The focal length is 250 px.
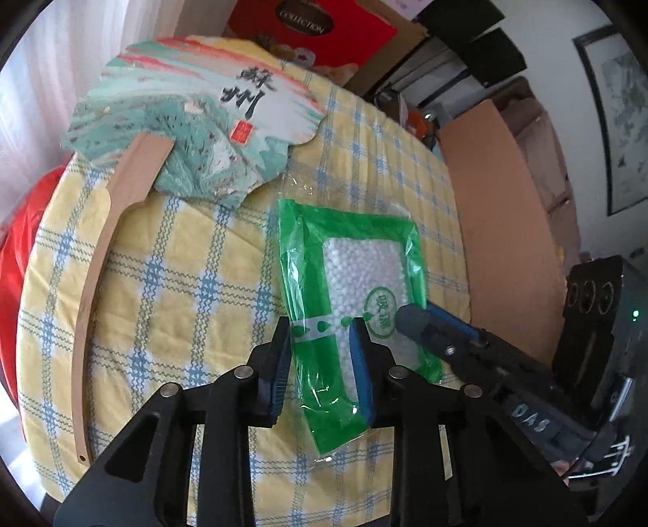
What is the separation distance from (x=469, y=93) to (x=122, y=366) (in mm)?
1287

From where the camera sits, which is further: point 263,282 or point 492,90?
point 492,90

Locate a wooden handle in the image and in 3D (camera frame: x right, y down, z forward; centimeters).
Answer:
(141,166), at (-9.5, -5.0, 9.9)

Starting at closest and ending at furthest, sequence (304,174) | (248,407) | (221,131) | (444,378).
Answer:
(248,407) → (221,131) → (304,174) → (444,378)

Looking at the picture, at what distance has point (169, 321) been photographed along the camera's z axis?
0.331 feet

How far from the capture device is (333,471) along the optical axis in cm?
11.6

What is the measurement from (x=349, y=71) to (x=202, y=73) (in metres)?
0.417

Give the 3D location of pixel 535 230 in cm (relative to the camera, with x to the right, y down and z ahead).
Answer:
(22.1, -3.2, 18.7)

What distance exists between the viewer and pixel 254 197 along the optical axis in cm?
13.9

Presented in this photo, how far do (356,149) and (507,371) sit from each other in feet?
0.643

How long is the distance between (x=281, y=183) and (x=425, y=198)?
166 mm

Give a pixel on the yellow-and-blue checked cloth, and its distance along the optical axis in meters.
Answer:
[178, 284], 0.107 meters

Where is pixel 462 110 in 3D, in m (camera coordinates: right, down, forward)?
(0.630, -0.679, 0.841)

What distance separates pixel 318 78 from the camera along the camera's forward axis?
0.673 feet

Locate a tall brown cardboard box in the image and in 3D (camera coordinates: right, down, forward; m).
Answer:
[502,227], at (0.202, -0.038, 0.225)

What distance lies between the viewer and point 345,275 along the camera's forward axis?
0.452ft

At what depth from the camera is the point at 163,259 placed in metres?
0.106

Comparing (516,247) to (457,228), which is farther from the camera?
(457,228)

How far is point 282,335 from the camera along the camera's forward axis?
0.102 m

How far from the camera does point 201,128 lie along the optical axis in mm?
124
